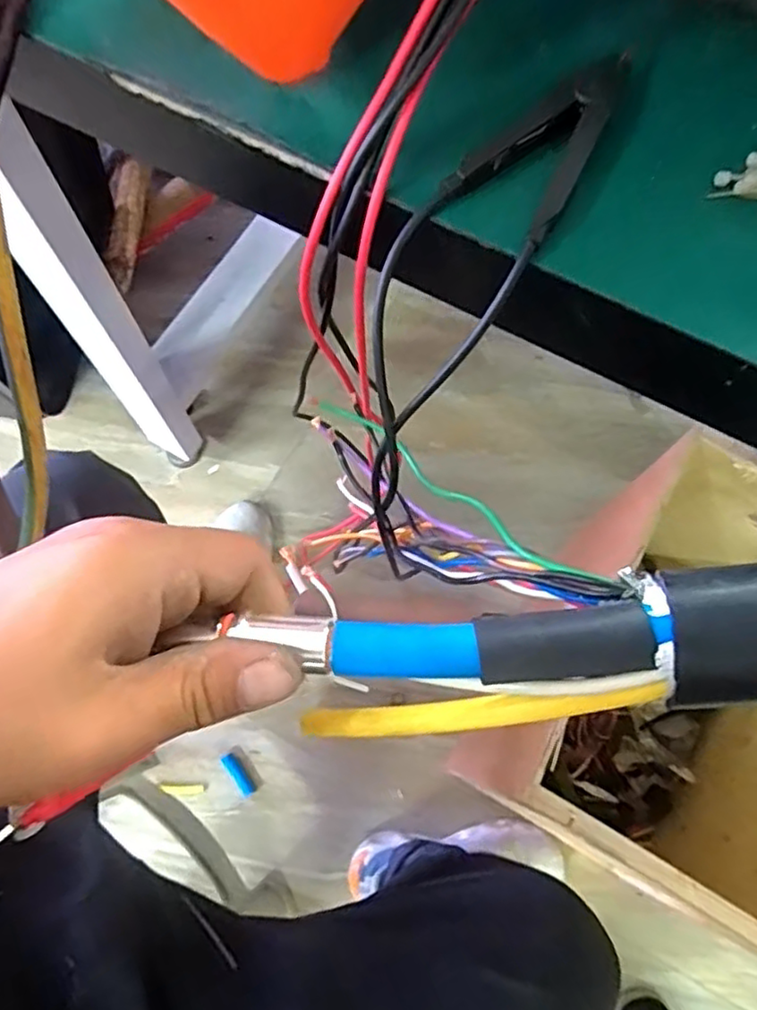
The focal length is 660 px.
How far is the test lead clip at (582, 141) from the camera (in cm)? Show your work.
Edges: (448, 181), (625, 53)
True span ≈ 7.2 cm
Span in the image = √((625 − 448)² + (181 − 53)²) = 218 px
Depth = focal length × true span ÷ span in the image = 660 × 7.2 ÷ 218 = 21.8 cm
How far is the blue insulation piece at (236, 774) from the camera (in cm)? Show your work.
Edges: (227, 753), (253, 795)
True span ≈ 6.8 cm
Span in the image = √((253 − 227)² + (795 − 753)²) = 49 px
Depth = focal length × true span ÷ span in the image = 660 × 6.8 ÷ 49 = 91.6 cm
